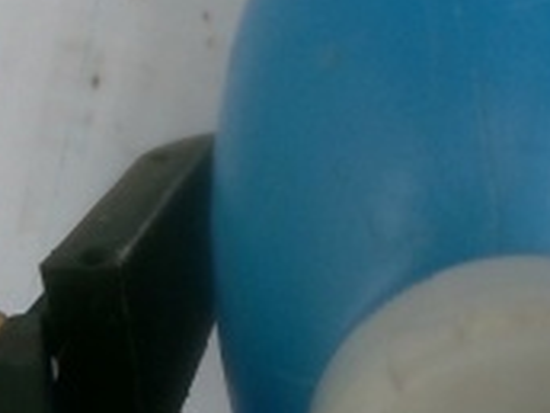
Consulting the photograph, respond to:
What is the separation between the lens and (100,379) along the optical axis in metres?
0.079

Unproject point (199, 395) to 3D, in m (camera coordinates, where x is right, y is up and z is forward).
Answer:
(-0.025, -0.066, 0.255)

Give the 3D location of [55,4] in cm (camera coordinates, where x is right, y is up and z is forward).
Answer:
(-6.7, 6.3, 22.5)

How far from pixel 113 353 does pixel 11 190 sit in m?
0.180

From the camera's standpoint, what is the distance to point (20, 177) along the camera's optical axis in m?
0.242

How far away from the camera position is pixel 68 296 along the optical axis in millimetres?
76

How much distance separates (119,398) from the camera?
0.262ft

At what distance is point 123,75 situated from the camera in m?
0.228

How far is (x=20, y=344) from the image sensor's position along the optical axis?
0.073m

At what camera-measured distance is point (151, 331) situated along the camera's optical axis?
83 millimetres

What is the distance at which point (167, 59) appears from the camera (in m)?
0.224
